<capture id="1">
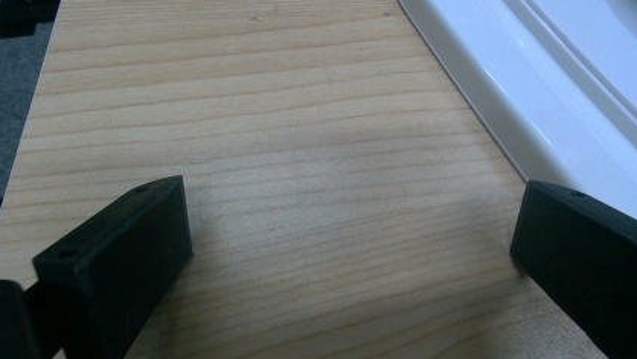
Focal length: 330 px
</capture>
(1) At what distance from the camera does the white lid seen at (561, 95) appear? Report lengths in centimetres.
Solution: Around 11.5 cm.
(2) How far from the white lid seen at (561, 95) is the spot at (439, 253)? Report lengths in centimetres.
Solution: Around 7.3 cm.
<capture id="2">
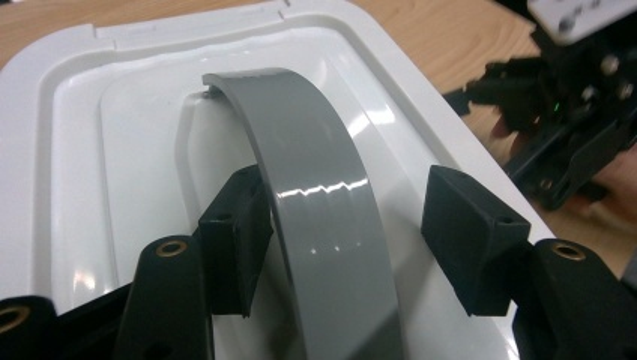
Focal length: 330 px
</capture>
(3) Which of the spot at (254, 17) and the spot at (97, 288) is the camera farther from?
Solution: The spot at (254, 17).
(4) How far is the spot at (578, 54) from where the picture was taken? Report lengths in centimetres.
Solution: Around 17.6 cm.
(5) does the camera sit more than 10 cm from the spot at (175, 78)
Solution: Yes.
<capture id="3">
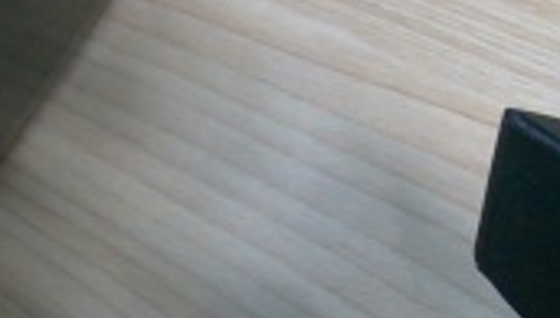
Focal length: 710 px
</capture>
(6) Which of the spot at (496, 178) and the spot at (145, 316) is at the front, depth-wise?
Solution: The spot at (496, 178).
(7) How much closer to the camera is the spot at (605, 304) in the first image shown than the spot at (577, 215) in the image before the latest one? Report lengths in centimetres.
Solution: 20.9 cm.
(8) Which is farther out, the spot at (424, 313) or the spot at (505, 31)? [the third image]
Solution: The spot at (505, 31).
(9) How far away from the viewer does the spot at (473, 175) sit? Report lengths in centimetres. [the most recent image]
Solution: Around 15.0 cm.
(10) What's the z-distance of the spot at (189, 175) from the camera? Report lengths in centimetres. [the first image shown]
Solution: Around 10.9 cm.
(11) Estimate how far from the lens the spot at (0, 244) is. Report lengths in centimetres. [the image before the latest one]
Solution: Around 10.7 cm.
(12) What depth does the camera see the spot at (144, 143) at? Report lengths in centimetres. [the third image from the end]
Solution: Around 11.4 cm.
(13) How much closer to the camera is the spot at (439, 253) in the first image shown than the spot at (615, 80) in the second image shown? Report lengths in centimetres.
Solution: 7.4 cm.
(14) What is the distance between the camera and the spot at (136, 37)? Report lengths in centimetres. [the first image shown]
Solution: Around 13.5 cm.
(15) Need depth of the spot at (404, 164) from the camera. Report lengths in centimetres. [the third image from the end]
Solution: Around 11.1 cm.
